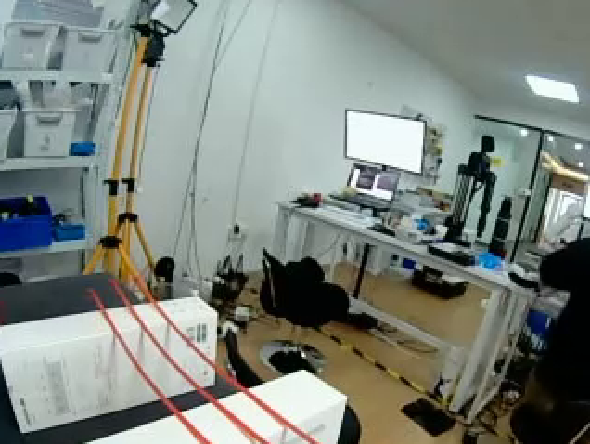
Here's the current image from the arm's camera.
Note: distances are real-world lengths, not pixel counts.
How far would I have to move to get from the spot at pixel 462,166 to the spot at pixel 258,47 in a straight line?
Roughly 92.4 inches
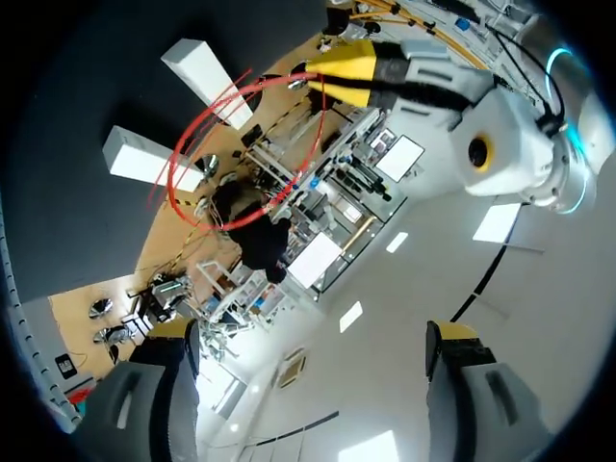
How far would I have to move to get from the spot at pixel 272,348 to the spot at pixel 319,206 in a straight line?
Roughly 159.6 inches
